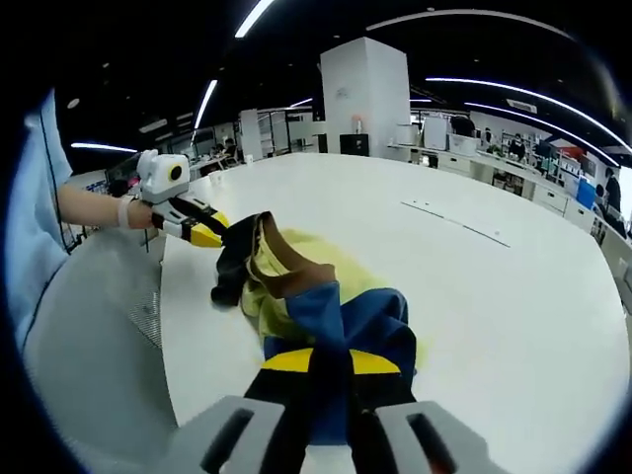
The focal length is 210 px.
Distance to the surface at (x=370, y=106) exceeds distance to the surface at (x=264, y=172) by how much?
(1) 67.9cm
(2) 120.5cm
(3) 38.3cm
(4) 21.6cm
(2)
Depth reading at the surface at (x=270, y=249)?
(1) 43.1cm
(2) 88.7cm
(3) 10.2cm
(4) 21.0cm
(4)
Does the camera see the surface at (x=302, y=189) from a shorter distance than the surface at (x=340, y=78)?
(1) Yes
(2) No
(1)
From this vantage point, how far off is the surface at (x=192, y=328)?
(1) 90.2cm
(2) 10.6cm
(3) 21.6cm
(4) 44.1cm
(3)
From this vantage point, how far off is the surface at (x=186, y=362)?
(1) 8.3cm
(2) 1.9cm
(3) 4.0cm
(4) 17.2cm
(4)
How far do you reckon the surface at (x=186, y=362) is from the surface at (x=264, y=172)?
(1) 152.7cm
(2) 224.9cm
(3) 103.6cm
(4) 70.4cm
(3)
